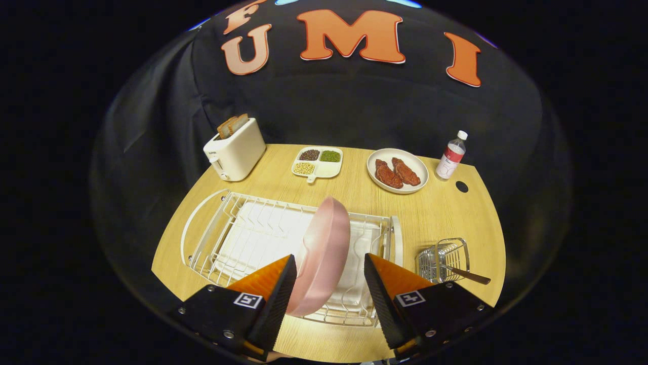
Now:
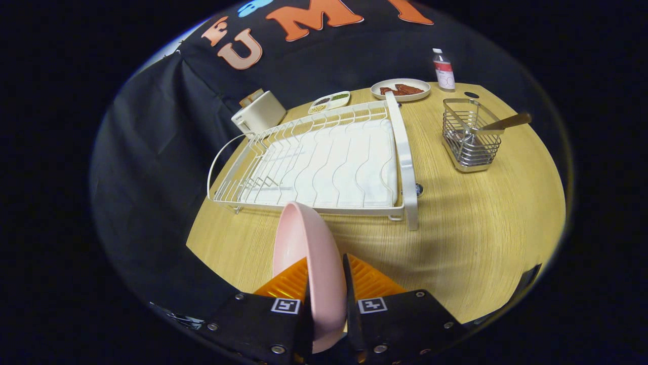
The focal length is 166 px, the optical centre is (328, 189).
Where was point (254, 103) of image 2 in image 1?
[234, 138]
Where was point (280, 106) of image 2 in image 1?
[261, 141]
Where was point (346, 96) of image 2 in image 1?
[338, 159]
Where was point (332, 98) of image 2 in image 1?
[322, 155]
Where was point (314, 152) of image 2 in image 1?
[293, 240]
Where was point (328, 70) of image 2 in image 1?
[328, 113]
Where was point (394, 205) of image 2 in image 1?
[360, 312]
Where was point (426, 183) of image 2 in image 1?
hidden
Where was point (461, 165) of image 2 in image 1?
hidden
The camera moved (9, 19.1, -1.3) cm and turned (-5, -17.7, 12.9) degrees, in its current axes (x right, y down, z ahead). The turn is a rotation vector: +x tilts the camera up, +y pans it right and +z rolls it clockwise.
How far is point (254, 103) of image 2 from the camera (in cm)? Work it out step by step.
Same point in image 1: (234, 138)
Lens distortion: too large to triangulate
Estimated depth ≈ 45.8 cm
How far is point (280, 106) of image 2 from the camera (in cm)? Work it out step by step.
Same point in image 1: (261, 141)
Lens distortion: too large to triangulate
Estimated depth ≈ 59.5 cm
